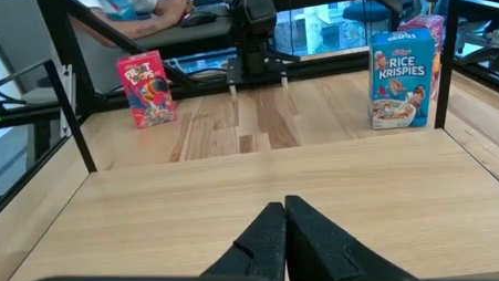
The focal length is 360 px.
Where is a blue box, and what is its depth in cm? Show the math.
Pixel: (402, 50)
Opposite edges: (402, 31), (402, 126)
Size in pixels = 126 - 31 = 95 px
True size ~ 12.8 cm
Depth = focal length * true size / size in pixels = 360 * 12.8 / 95 = 48.5 cm
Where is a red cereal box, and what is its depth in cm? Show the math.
Pixel: (141, 70)
Opposite edges: (137, 55), (155, 124)
Size in pixels = sqrt((155 - 137)**2 + (124 - 55)**2) = 71 px
True size ~ 12.2 cm
Depth = focal length * true size / size in pixels = 360 * 12.2 / 71 = 61.9 cm
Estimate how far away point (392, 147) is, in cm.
37.2
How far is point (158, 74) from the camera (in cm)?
62.0
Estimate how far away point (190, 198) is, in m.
0.347
